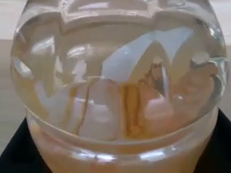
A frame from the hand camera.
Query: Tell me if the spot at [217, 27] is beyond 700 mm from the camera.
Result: no
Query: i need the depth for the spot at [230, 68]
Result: The depth is 38.9 cm.
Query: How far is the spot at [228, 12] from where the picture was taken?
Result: Approximately 41.5 cm.
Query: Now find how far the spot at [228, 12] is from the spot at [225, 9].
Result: 0.6 cm or so.
